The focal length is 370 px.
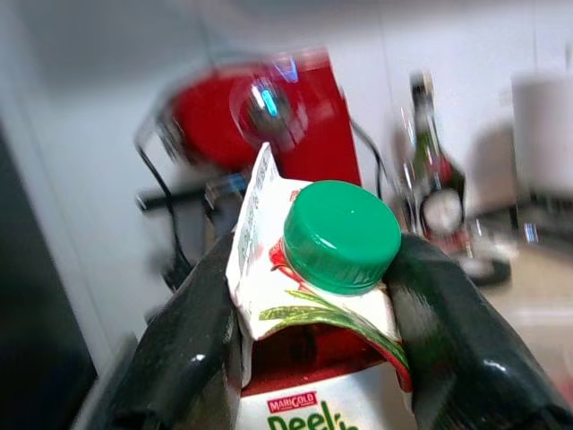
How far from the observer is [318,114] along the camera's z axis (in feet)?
1.318

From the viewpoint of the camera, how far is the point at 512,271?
1.377ft

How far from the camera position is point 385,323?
0.079m

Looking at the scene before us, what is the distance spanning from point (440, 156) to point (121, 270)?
0.534 metres

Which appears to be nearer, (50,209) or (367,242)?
(367,242)

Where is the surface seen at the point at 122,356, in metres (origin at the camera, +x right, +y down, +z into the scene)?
(-0.285, 0.240, 0.616)

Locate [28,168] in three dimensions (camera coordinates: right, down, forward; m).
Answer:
(-0.399, -0.071, 0.549)

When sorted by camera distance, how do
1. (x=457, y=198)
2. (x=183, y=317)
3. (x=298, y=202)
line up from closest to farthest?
(x=183, y=317) → (x=298, y=202) → (x=457, y=198)

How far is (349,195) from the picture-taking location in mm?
88

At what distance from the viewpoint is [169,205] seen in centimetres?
48.1

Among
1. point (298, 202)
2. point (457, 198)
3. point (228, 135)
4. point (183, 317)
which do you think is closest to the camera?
point (183, 317)

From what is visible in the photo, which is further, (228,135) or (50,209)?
(50,209)

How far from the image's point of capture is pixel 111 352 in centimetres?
61.2

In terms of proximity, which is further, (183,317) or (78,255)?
(78,255)

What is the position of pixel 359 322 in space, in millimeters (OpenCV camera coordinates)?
(14, 22, 75)

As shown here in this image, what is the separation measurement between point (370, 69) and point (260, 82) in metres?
0.303

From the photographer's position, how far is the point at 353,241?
7.6 centimetres

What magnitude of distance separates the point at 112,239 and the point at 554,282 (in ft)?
1.963

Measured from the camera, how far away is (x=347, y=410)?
79 millimetres

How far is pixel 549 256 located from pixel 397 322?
0.454m

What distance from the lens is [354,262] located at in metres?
0.074

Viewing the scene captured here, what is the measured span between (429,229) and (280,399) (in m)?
0.524
